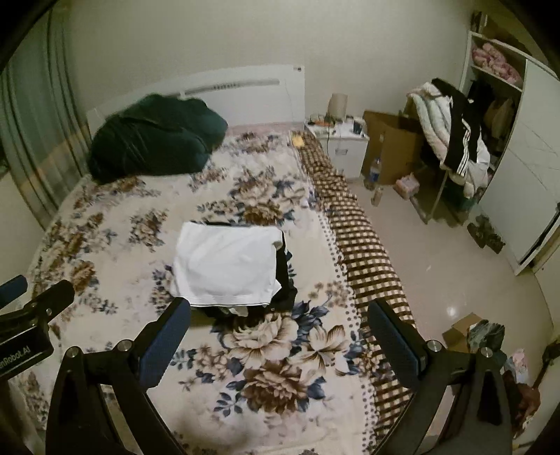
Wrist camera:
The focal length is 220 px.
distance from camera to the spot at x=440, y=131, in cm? 103.5cm
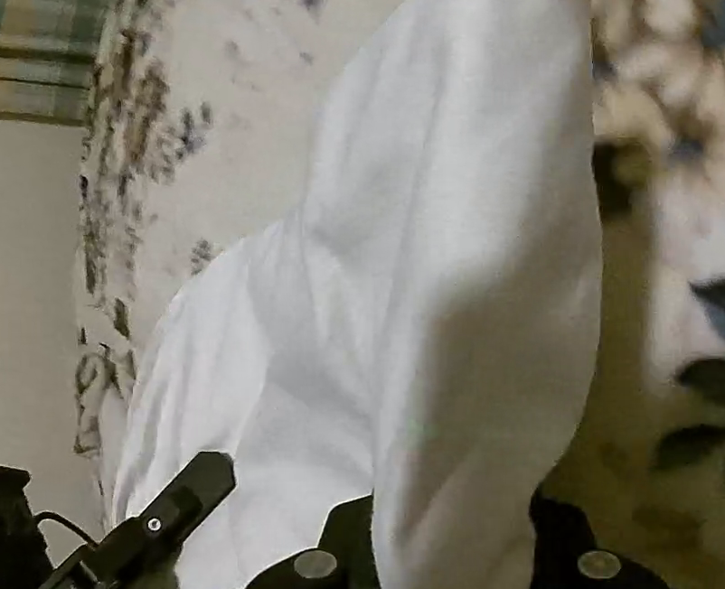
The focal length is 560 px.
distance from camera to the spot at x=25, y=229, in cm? 125.0cm
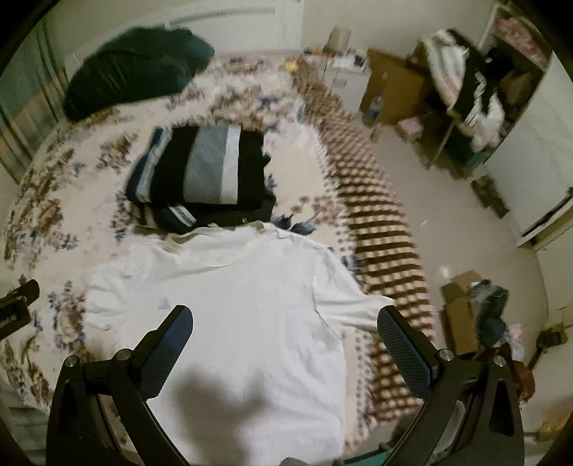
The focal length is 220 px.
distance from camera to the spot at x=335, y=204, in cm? 48.4cm
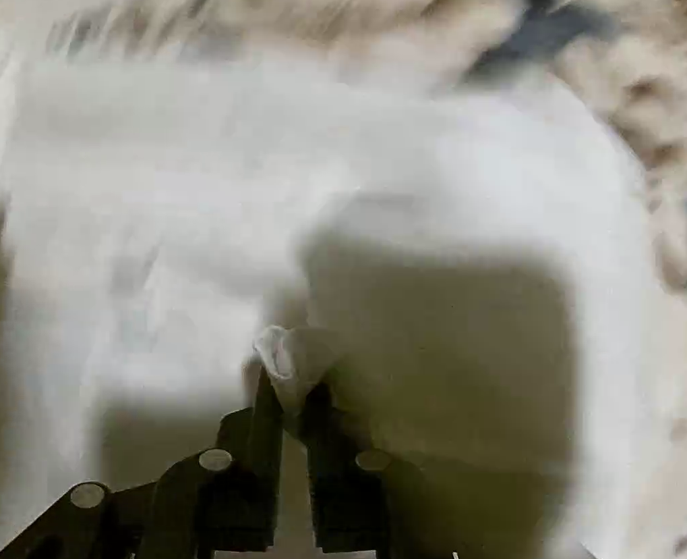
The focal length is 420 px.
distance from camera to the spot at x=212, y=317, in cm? 13.8cm
